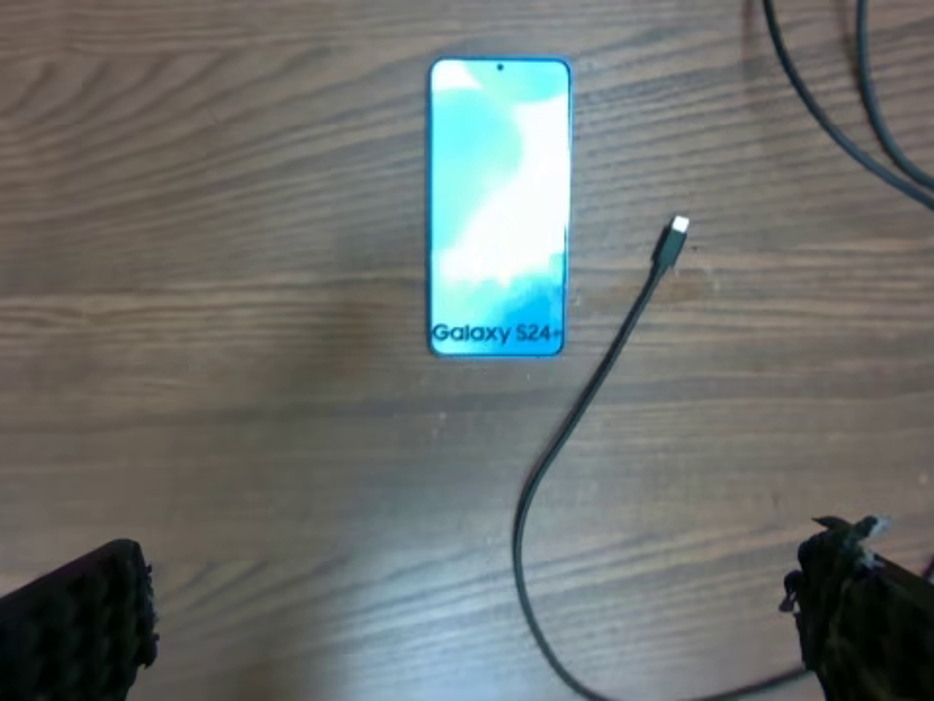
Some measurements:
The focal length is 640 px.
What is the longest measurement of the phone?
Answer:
approx. 15.5 centimeters
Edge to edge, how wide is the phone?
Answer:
approx. 7.5 centimeters
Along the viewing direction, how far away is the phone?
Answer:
approx. 32.9 centimeters
